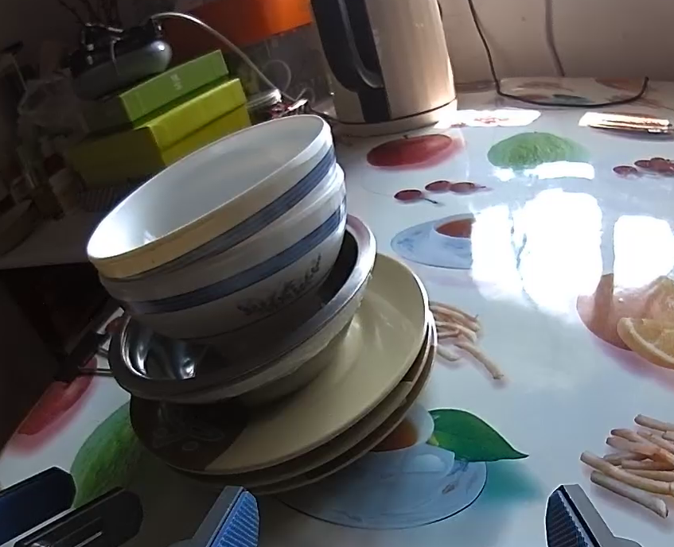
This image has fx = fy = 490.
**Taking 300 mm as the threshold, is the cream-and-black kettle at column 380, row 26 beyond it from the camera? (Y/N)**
Y.

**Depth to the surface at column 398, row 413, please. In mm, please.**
183 mm.

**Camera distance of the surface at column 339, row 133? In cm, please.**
57 cm.

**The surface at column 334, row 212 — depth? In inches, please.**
7 in.

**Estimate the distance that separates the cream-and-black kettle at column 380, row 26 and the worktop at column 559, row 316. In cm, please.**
37 cm.

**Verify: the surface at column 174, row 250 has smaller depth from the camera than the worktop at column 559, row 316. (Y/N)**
Y.

